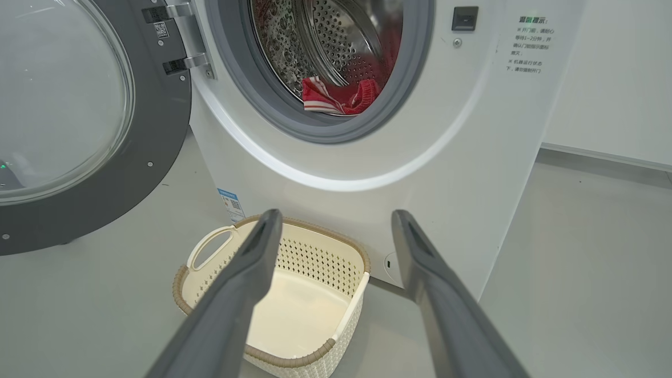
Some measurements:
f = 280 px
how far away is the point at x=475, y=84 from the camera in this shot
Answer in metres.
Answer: 0.299 m
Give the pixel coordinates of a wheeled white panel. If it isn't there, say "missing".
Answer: missing
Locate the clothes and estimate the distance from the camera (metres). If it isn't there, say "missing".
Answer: x=337, y=98, 0.505 m
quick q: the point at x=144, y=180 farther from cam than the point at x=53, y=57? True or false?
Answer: True
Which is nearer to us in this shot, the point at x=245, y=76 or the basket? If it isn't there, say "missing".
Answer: The basket
